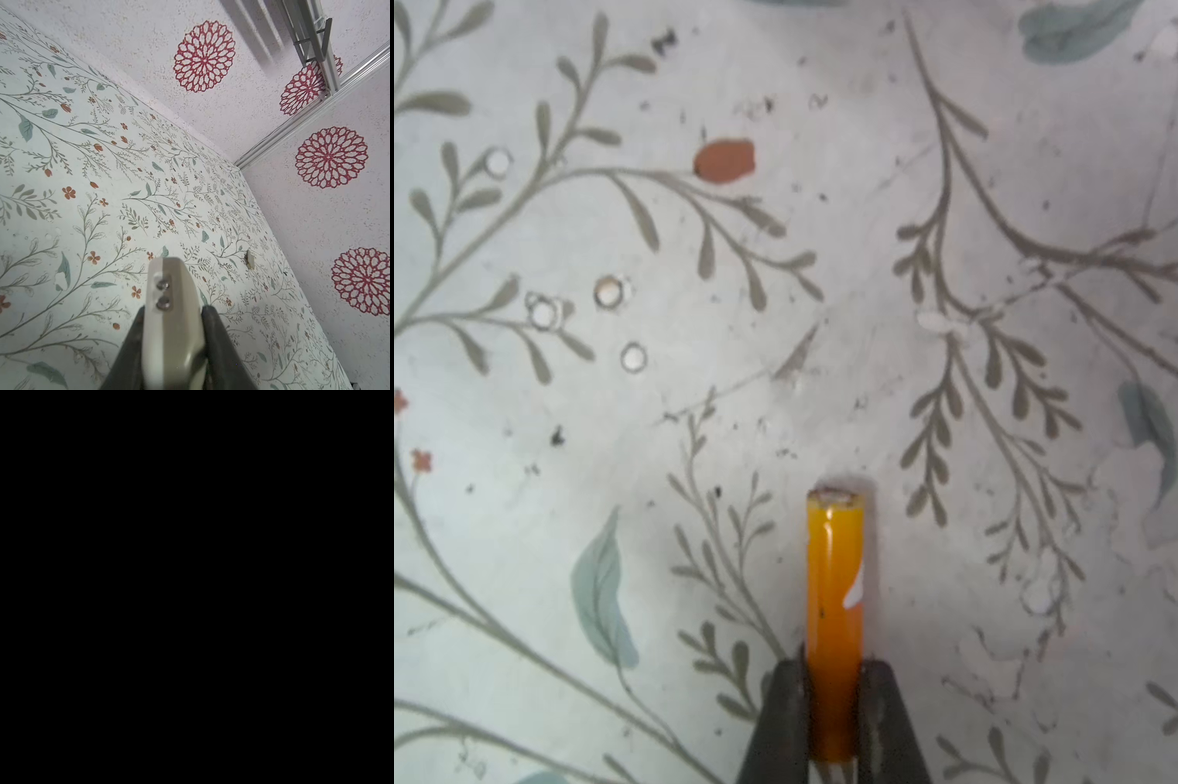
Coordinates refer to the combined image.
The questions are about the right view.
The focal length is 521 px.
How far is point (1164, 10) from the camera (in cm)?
9.2
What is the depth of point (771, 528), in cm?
9.7
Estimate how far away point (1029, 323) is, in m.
0.10
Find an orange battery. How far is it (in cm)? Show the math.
Position in the image: (834, 581)
Edge pixels: (834, 765), (835, 489)
Span in the image = sqrt((835 - 834)^2 + (765 - 489)^2) = 276 px
Physical span ≈ 4.7 cm
Depth = focal length * physical span / span in the image = 521 * 4.7 / 276 = 8.9 cm
